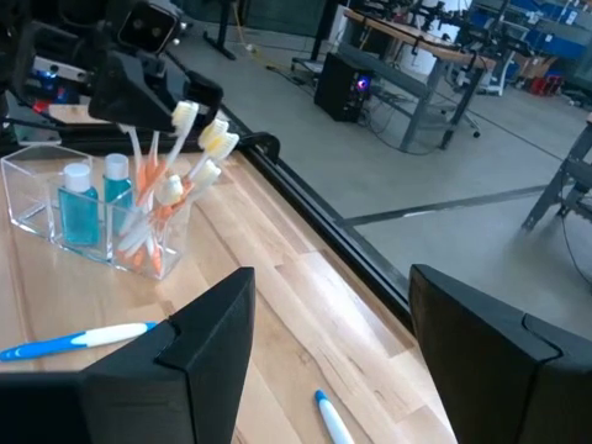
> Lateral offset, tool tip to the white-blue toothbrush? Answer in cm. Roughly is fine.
left by 19 cm
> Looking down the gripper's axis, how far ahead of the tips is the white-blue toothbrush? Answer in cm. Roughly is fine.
19 cm
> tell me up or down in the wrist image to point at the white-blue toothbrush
down
